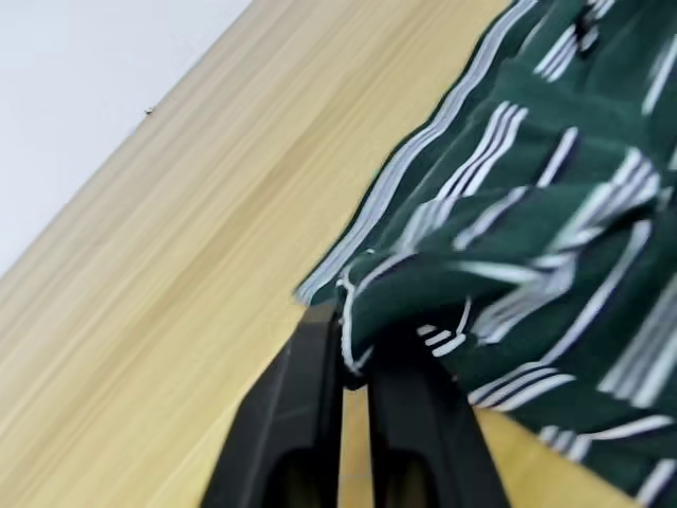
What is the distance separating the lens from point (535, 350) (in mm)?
102

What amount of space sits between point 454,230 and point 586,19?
5.48 inches

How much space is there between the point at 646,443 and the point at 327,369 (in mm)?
90

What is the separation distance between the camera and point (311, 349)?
2.66 inches

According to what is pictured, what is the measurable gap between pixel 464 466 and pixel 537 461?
67 mm

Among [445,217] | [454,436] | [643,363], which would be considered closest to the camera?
[454,436]

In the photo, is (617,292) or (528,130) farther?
(528,130)

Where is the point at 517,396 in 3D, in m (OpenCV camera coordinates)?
(0.055, 0.038, 0.101)

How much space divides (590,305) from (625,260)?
0.018 metres

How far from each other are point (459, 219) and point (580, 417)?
0.077 meters

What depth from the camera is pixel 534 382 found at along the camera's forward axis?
10.0 centimetres

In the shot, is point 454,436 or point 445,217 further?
point 445,217

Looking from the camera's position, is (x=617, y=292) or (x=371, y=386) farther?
(x=617, y=292)

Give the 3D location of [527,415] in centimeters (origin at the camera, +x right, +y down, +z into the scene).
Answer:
(5.7, 4.3, 9.9)

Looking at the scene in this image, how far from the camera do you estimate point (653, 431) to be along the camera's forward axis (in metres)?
0.083

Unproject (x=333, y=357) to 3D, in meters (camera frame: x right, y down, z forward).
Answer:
(-0.002, 0.017, 0.066)

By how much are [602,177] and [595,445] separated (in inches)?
3.49

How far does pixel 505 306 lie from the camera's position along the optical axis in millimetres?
100

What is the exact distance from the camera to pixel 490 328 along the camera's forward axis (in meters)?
0.106

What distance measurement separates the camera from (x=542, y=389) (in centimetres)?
9.8

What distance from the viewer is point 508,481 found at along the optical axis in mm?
97

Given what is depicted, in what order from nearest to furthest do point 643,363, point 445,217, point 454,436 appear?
1. point 454,436
2. point 643,363
3. point 445,217

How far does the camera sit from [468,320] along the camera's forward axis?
0.349ft
